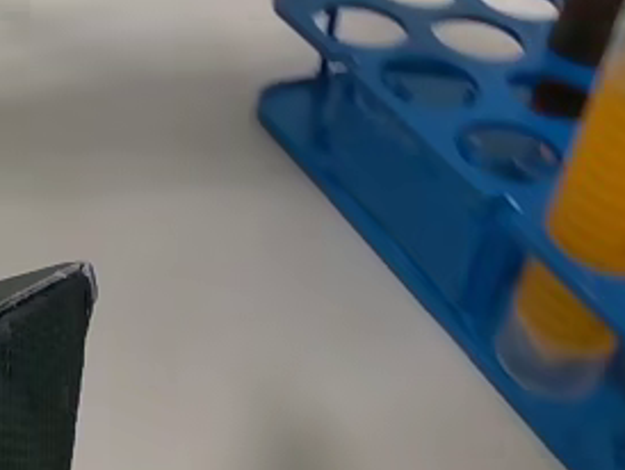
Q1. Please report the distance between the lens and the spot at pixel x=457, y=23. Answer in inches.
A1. Roughly 11.4in

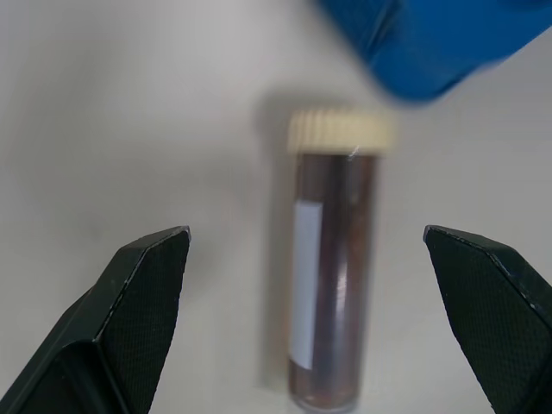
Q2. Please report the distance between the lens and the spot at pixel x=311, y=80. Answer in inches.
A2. Roughly 5.1in

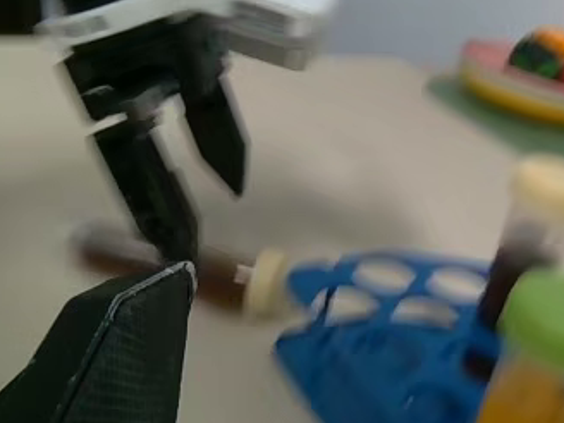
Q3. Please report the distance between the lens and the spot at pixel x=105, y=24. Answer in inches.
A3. Roughly 10.4in

